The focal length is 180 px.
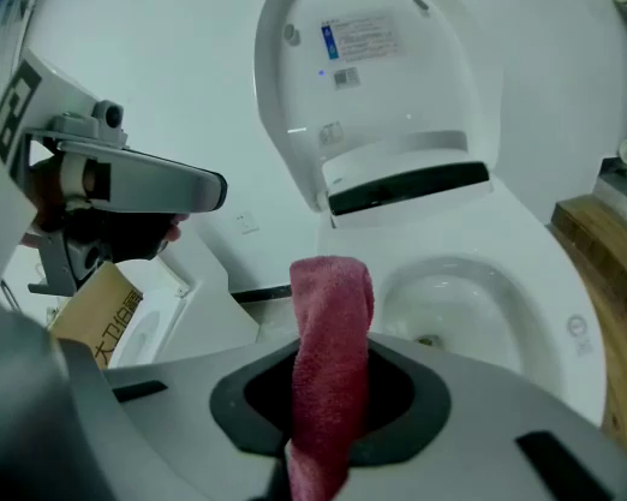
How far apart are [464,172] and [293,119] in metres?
0.340

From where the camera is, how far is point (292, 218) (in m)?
0.628

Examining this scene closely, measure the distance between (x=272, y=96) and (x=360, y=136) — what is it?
0.617ft

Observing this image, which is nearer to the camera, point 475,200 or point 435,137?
point 475,200

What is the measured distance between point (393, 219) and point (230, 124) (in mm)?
496

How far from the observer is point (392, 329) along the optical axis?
392 mm

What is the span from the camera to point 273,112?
0.927 feet

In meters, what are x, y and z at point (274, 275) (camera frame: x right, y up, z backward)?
(-0.186, -0.120, -0.852)

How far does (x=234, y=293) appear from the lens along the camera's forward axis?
38.26 inches

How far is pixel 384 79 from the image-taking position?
9.62 inches

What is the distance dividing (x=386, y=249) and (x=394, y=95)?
0.971ft

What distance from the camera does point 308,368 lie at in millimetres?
69

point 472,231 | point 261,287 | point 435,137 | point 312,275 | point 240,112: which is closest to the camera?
point 312,275

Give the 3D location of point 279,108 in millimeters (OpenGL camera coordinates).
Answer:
(-73, 279, -301)

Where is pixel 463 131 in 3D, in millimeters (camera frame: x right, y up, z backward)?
(299, 242, -253)

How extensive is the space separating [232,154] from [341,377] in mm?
598

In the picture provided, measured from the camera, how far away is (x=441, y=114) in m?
0.249

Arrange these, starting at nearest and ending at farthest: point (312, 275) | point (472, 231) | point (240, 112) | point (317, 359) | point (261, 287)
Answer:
point (317, 359)
point (312, 275)
point (472, 231)
point (240, 112)
point (261, 287)

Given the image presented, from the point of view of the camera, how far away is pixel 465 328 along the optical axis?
1.000ft

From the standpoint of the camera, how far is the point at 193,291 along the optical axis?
1.802 ft

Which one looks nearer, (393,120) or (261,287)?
(393,120)

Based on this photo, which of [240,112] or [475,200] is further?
[240,112]

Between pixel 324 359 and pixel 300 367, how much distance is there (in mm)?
11
